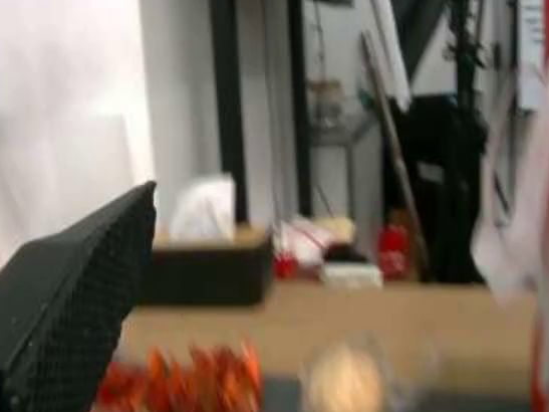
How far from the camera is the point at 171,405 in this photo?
50.4 cm

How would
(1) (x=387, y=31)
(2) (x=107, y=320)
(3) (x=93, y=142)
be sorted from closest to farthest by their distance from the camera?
(2) (x=107, y=320) → (3) (x=93, y=142) → (1) (x=387, y=31)

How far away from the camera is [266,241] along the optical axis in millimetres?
774

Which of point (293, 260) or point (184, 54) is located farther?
point (293, 260)

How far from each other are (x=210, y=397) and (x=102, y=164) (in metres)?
0.47

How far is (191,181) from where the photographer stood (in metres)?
1.01

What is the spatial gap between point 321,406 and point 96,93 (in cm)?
64.1

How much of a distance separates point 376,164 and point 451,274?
57.7 centimetres

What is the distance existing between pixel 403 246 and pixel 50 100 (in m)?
2.10

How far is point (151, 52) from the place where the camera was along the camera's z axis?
88.6 cm

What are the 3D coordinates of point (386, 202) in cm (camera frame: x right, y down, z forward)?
(65.6, -1.7, 278.7)

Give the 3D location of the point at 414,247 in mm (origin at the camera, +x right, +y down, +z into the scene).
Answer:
(777, 172, 2659)

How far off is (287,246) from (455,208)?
49.51 inches

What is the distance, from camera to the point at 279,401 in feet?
1.76

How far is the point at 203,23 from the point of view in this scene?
1.04 m

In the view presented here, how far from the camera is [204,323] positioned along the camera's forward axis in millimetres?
728

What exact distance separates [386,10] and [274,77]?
330 mm

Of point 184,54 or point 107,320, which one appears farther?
point 184,54

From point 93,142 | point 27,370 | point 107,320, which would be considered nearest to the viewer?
point 27,370

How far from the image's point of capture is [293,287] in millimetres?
807

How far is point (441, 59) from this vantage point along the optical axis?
2621 mm

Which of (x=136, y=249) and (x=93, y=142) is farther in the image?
(x=93, y=142)

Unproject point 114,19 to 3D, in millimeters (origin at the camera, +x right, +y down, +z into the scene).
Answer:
(-275, -243, 857)
